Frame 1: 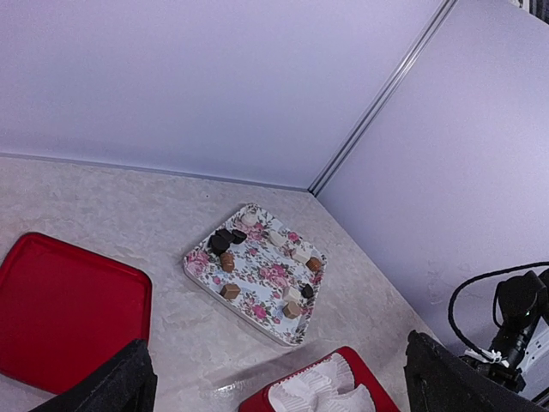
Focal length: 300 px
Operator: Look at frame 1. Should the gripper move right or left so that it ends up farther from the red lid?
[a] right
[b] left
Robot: [a] right
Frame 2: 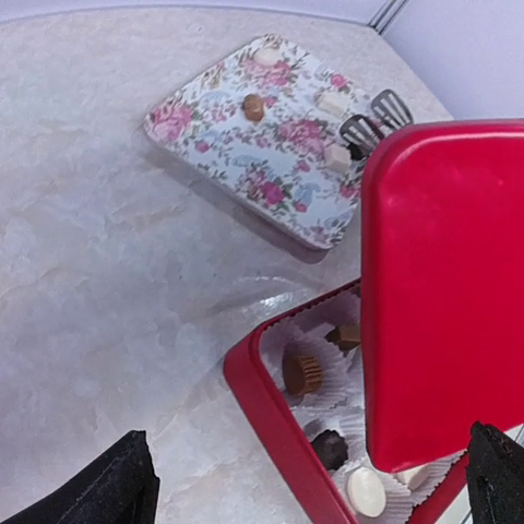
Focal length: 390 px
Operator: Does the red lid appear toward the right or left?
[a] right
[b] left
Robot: [a] right
